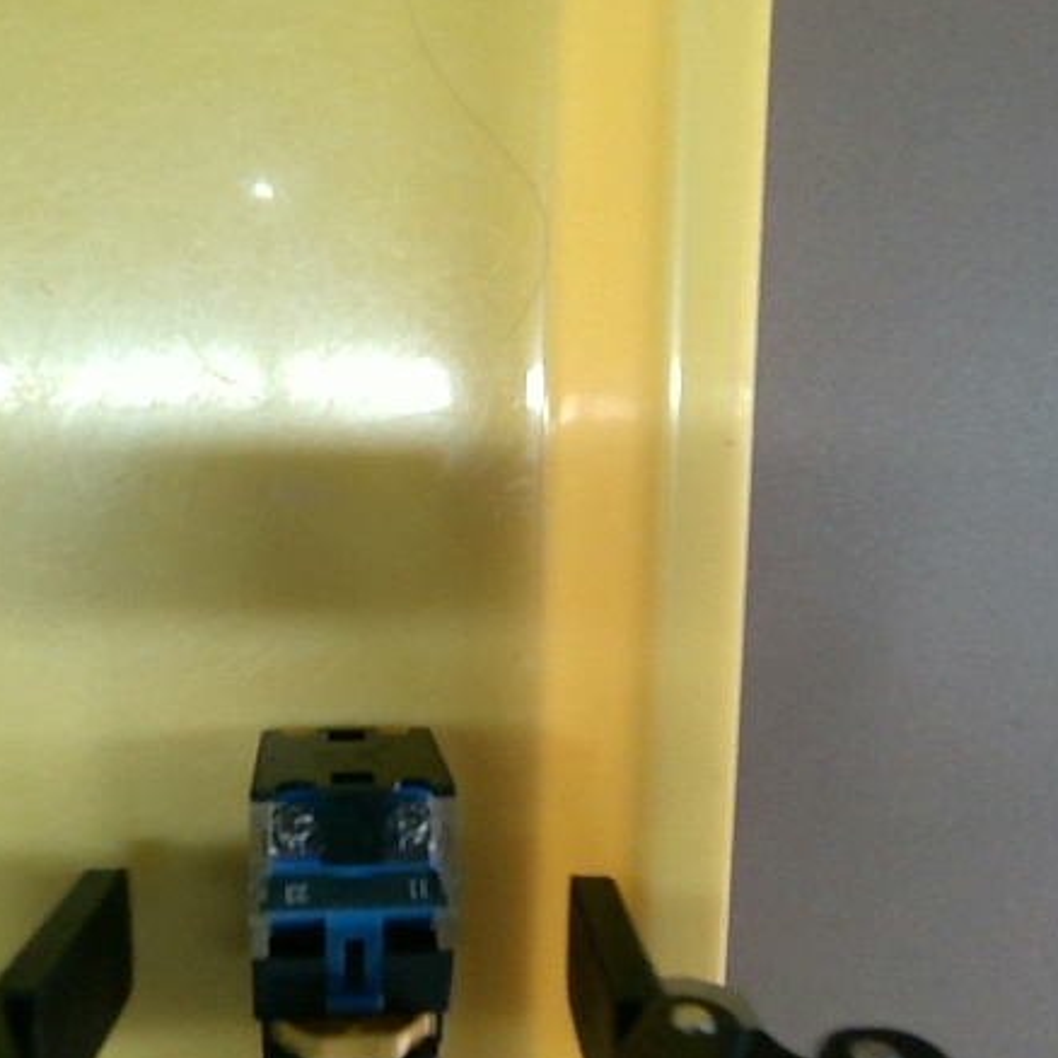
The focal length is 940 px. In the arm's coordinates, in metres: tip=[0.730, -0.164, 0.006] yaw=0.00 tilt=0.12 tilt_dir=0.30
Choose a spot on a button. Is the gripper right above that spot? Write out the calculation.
Button: pixel (351, 892)
Where the gripper would land: (355, 914)
Offset right in the image: about -0.002 m
Offset up in the image: about 0.016 m
Image right, in the arm's axes = (cos(yaw), sin(yaw)) = (cos(0.00), sin(0.00)) = (1.000, 0.000)
Image up, in the arm's axes = (-sin(yaw), cos(yaw)) = (0.000, 1.000)
Move = offset right * image right + offset up * image up = -0.002 * (1.000, 0.000) + 0.016 * (0.000, 1.000) = (-0.002, 0.016) m
Target = tip + move = (0.730, -0.164) + (-0.002, 0.016) = (0.728, -0.148) m
Length of the move = sqrt((-0.002)^2 + 0.016^2) = 0.016 m
Lined up (within 0.02 m)? 0.016 < 0.02, so yes
